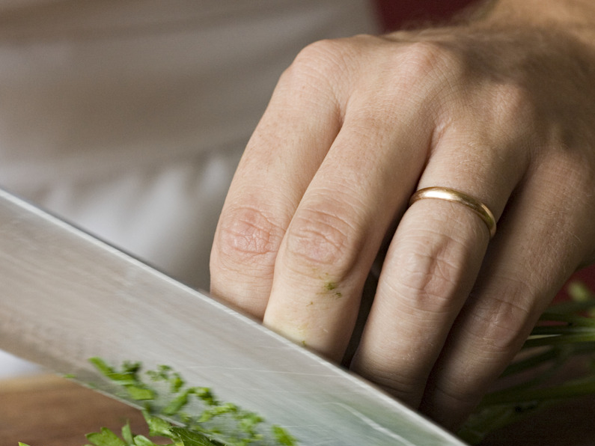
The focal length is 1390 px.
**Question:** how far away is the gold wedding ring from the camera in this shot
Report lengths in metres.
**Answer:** 0.325m

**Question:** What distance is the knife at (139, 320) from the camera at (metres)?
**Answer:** 0.354m

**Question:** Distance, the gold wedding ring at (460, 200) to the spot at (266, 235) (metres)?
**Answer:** 0.046m

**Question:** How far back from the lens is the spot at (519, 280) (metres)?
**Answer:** 0.338m

